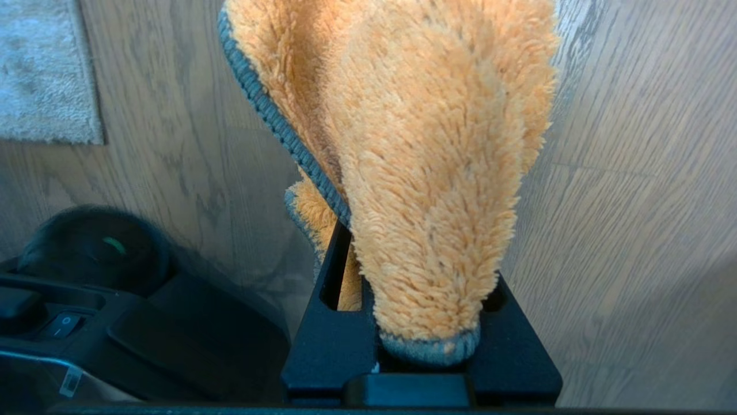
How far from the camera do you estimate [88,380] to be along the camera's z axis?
267mm

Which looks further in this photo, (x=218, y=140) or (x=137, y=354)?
(x=218, y=140)

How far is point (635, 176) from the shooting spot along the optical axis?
42.9 centimetres

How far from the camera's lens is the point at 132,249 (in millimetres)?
461

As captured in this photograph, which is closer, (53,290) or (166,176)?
(53,290)

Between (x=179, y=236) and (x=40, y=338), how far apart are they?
23.1 centimetres

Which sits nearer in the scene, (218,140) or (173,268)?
(218,140)

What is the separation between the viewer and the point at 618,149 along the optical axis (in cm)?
41.5

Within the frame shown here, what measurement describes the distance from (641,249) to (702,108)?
18.1 centimetres

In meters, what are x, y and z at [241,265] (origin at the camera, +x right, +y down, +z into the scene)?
(-0.178, 0.083, 0.519)

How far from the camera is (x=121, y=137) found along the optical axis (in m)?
0.444

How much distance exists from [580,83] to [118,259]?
56.3 cm

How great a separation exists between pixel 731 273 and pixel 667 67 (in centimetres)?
31.3

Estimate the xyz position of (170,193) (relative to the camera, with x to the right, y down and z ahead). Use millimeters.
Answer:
(-256, -16, 475)

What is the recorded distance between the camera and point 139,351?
0.981ft

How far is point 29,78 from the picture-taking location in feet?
1.300

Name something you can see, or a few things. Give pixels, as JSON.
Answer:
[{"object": "grey stitched hem", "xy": [432, 350]}]

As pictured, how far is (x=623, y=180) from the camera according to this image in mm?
432
